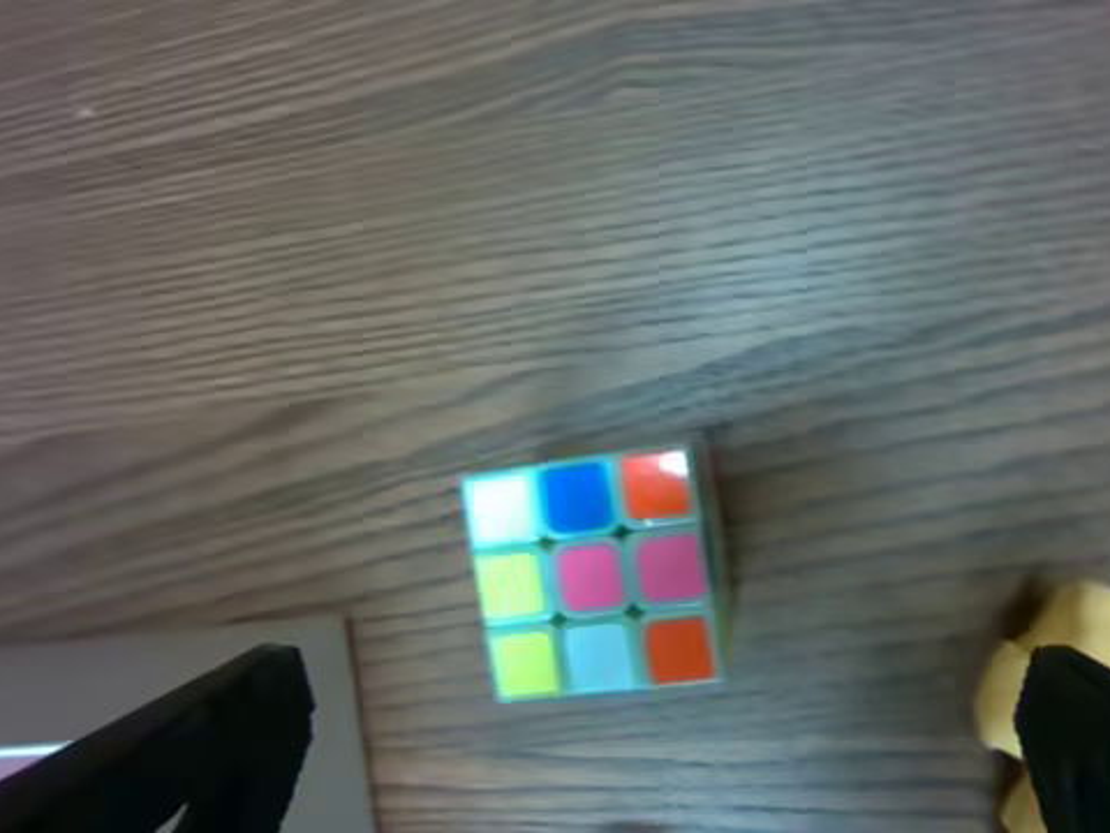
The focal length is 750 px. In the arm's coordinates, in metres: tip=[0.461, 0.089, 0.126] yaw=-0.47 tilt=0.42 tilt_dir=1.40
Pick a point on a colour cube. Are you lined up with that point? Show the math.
Colour cube: at (595, 528)
Spot straight below the gripper: (697, 555)
Offset right in the picture ≈ -0.024 m
Offset up in the picture ≈ 0.005 m
Picture right, in the arm's axes = (cos(yaw), sin(yaw)) = (cos(-0.47), sin(-0.47)) = (0.892, -0.453)
Picture up, in the arm's axes = (-sin(yaw), cos(yaw)) = (0.453, 0.892)
Move = offset right * picture right + offset up * picture up = -0.024 * (0.892, -0.453) + 0.005 * (0.453, 0.892) = (-0.019, 0.015) m
Goal = tip + move = (0.461, 0.089) + (-0.019, 0.015) = (0.442, 0.104) m
Length of the move = sqrt((-0.019)^2 + 0.015^2) = 0.024 m
Lined up (within 0.02 m)? 0.024 >= 0.02, so no
